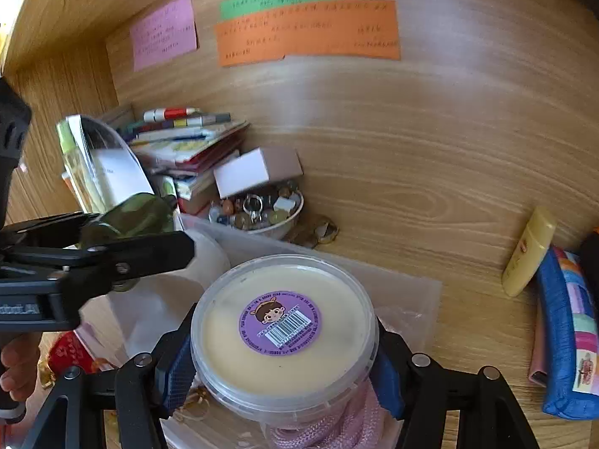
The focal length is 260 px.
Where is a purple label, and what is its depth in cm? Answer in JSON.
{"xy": [282, 321], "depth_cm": 8.8}
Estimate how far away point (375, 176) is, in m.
0.266
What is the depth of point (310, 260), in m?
0.107
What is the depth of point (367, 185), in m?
0.276
